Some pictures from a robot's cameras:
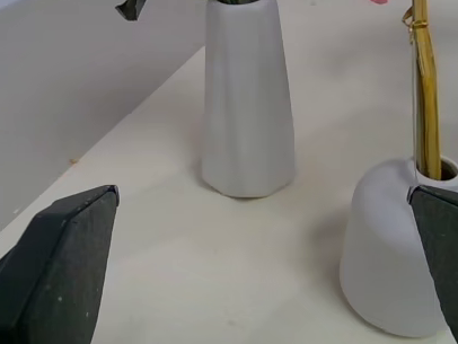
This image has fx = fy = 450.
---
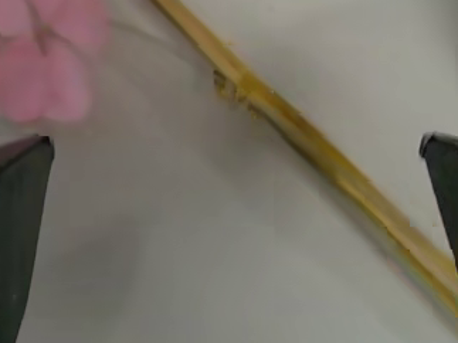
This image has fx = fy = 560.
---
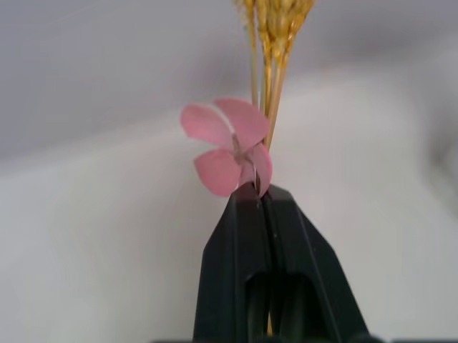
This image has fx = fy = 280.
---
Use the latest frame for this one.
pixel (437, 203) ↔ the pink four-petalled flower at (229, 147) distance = 18.1cm.
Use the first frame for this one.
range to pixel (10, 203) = 35.4cm.
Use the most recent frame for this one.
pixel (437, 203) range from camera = 20.0cm.
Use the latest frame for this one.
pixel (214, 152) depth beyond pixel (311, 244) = 3.3cm.
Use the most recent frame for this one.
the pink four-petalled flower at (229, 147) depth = 10.1cm.
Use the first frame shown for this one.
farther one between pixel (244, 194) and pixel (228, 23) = Pixel (244, 194).
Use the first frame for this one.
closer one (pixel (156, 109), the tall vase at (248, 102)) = The tall vase at (248, 102).
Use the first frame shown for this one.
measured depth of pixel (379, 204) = 21.5cm.
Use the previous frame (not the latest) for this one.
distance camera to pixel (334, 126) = 16.4cm.
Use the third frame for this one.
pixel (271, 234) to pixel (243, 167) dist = 3.7cm.
